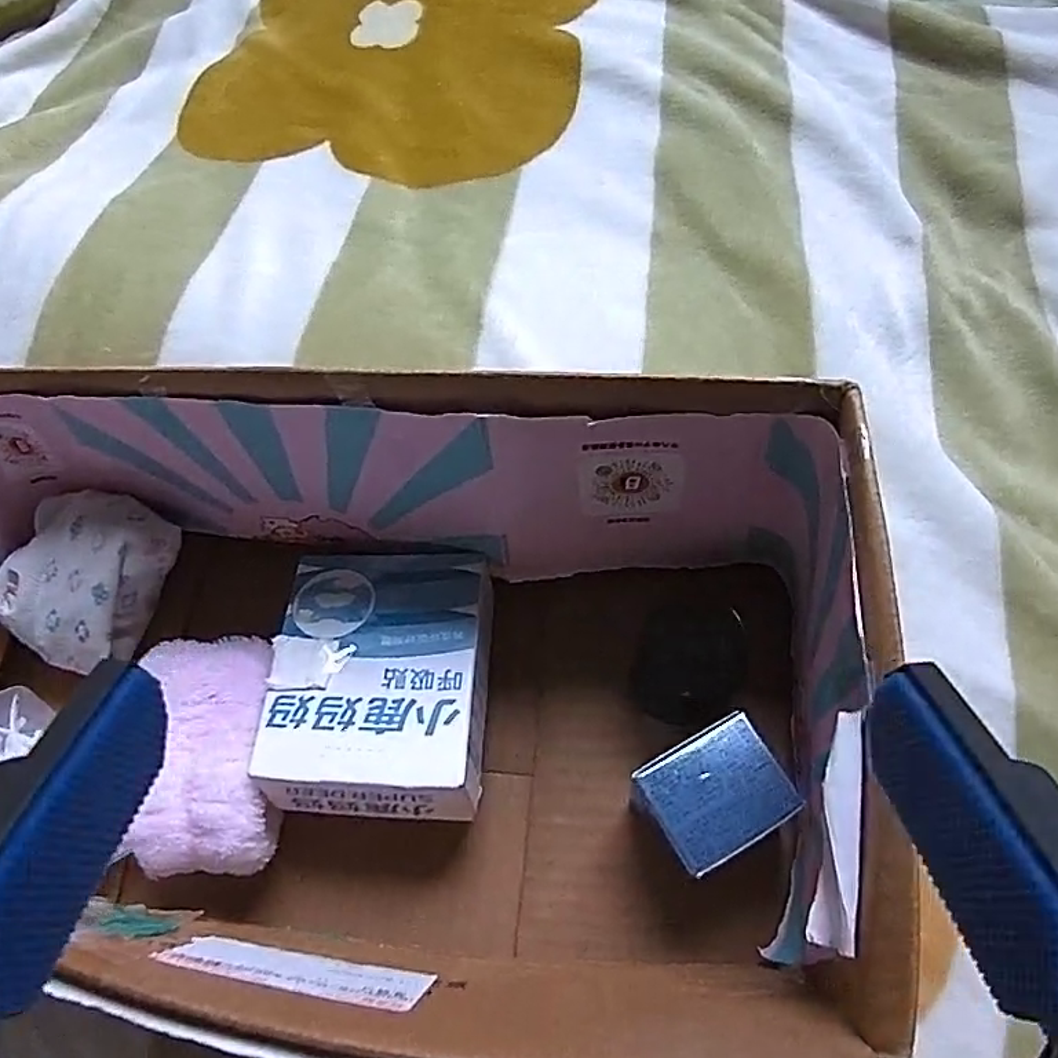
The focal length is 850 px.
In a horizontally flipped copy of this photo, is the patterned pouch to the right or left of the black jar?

Right.

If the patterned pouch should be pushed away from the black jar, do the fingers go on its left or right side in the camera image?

Right.

